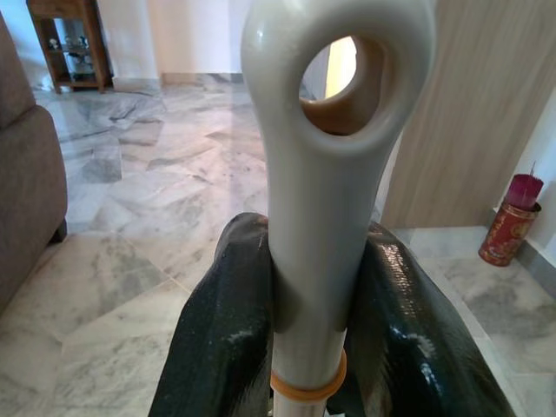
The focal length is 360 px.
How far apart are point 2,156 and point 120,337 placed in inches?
19.87

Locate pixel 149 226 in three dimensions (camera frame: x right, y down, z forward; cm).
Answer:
(-45.4, 6.8, 122.2)

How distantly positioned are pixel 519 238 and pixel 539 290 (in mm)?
164

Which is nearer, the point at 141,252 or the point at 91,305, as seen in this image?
the point at 91,305

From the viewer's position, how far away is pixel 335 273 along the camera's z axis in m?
0.070

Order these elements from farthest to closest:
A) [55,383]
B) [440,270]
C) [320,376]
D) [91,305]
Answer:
[440,270] > [91,305] > [55,383] > [320,376]

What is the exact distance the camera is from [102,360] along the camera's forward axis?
835 mm

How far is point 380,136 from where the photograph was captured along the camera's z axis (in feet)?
0.197

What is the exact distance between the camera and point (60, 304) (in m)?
0.941

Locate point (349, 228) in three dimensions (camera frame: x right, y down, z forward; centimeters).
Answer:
(1.3, 0.4, 6.5)

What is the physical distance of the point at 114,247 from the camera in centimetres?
112.9

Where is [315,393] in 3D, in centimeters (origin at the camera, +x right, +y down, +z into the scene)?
(1.0, 5.3, 9.9)

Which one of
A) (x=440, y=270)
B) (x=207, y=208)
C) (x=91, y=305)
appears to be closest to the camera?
(x=91, y=305)

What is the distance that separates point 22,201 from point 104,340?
395 mm

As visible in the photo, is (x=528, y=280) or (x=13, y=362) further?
(x=528, y=280)

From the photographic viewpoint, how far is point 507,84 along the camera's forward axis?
40.78 inches

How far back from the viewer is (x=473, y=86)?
3.372 feet

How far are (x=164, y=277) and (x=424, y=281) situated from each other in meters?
1.056

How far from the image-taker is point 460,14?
91.6cm

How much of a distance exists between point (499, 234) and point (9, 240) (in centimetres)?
134.8

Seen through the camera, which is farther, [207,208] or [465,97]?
[207,208]

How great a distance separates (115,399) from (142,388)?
2.19 inches

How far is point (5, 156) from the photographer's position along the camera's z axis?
31.72 inches
